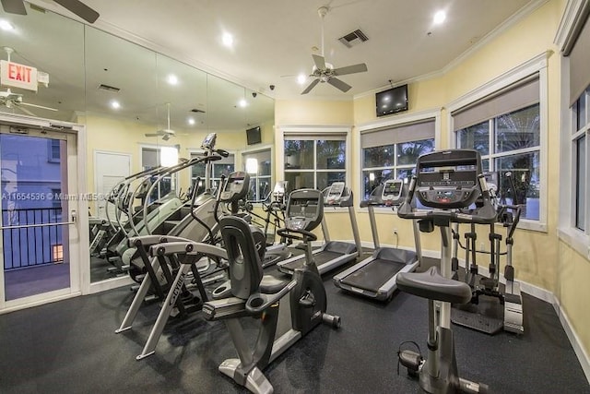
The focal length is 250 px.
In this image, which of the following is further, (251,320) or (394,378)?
(251,320)

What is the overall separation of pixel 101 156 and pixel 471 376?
5.11 m

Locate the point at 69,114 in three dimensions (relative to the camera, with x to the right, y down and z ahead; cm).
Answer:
(-306, -111, 339)

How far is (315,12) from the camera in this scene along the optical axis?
11.0 feet

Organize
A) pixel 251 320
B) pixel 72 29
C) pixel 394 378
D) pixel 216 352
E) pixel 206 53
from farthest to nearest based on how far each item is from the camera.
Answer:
pixel 206 53 → pixel 72 29 → pixel 251 320 → pixel 216 352 → pixel 394 378

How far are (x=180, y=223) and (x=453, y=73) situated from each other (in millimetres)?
5498

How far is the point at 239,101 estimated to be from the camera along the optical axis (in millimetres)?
5898

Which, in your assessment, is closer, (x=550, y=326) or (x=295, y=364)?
(x=295, y=364)

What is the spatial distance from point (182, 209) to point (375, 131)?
4578 millimetres

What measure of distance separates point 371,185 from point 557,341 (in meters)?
4.20

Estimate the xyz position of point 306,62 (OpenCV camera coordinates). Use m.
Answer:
(0.22, -2.52, 4.67)

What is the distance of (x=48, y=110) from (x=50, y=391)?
10.6 ft

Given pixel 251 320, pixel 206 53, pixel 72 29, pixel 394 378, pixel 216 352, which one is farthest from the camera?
pixel 206 53

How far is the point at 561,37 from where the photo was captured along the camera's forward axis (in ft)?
8.93

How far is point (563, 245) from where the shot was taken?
106 inches

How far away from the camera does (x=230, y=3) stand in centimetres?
319

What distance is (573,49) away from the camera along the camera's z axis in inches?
102

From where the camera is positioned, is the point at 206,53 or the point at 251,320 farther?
the point at 206,53

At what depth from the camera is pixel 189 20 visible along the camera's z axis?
3508mm

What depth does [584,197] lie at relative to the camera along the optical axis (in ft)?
8.46

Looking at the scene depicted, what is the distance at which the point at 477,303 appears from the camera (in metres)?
3.01

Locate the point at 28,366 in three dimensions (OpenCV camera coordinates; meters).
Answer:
(-2.20, 1.40, 2.06)

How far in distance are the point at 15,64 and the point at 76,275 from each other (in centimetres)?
274
